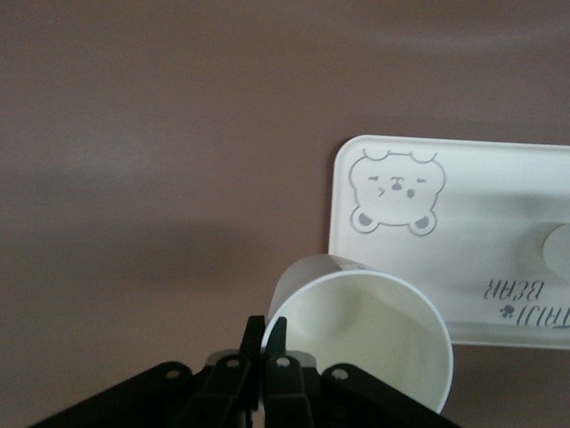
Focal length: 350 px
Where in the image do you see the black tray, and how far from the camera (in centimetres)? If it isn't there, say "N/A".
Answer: N/A
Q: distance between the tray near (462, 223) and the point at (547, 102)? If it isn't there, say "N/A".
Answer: ~15.2 centimeters
